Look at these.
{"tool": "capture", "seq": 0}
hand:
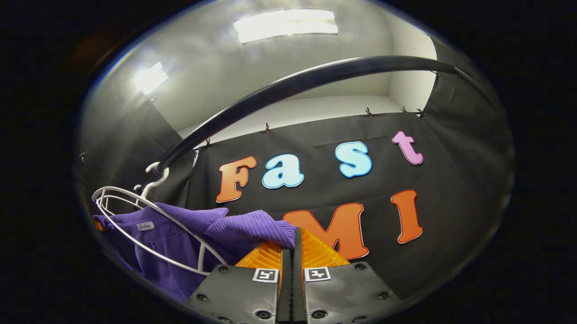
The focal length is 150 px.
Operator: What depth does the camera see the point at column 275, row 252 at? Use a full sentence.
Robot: As far as I can tell, the point at column 275, row 252 is 92 mm from the camera.
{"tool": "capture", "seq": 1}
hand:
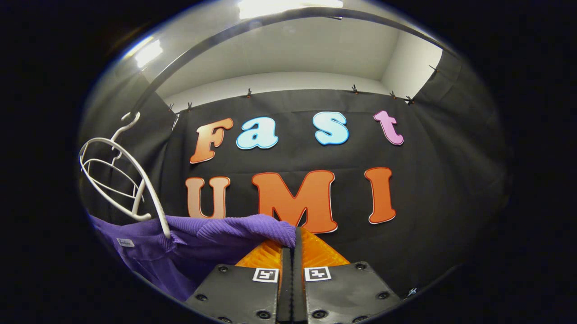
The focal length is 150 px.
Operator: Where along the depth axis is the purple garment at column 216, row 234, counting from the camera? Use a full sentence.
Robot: The purple garment at column 216, row 234 has a depth from the camera of 118 mm.
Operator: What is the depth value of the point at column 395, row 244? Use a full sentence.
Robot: The z-distance from the camera to the point at column 395, row 244 is 456 mm.
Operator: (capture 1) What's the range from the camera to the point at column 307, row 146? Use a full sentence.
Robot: Along the camera's viewing axis, the point at column 307, row 146 is 722 mm out.
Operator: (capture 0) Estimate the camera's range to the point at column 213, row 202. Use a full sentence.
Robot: The depth of the point at column 213, row 202 is 573 mm.
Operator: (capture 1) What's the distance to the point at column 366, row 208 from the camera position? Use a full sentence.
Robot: Looking through the camera, the point at column 366, row 208 is about 556 mm away.
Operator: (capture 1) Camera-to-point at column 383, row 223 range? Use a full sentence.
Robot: Along the camera's viewing axis, the point at column 383, row 223 is 513 mm out.
